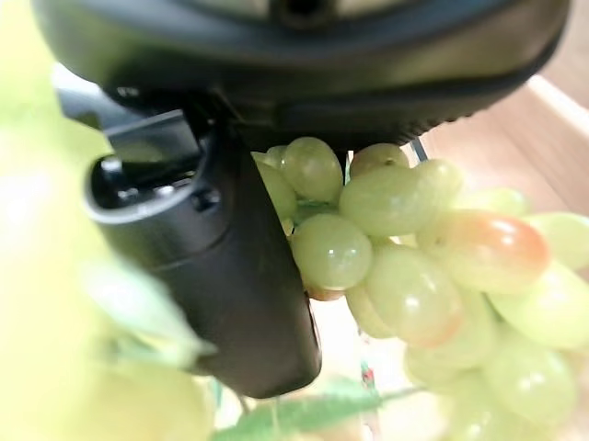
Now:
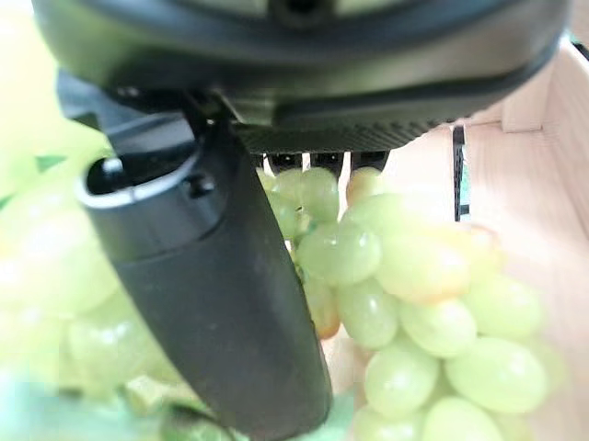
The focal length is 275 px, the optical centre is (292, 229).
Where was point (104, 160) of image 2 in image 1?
on the gripper
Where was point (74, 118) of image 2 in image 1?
on the gripper
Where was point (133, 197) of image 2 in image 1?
moved
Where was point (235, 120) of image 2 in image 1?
on the gripper
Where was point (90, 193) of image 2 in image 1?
on the gripper
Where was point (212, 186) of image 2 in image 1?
moved
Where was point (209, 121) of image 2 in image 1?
on the gripper
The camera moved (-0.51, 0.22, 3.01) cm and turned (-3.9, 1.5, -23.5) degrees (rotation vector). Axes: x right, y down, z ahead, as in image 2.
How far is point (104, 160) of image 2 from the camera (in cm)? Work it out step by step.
In image 1: it moves with the camera, so can't triangulate
Depth ≈ 5.7 cm
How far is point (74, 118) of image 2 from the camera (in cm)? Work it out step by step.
In image 1: it moves with the camera, so can't triangulate
Depth ≈ 5.0 cm
